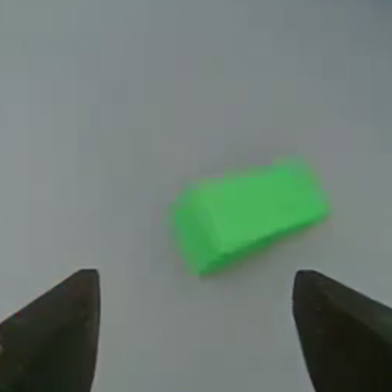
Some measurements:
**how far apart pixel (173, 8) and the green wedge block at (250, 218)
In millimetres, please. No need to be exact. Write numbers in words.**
one hundred twenty-one millimetres

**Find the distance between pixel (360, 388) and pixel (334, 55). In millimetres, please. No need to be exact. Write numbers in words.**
two hundred four millimetres

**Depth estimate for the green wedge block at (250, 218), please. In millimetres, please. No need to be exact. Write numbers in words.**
two hundred three millimetres

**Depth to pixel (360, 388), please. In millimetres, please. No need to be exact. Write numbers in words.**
eighty-one millimetres

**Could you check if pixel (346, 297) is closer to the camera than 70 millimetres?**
no

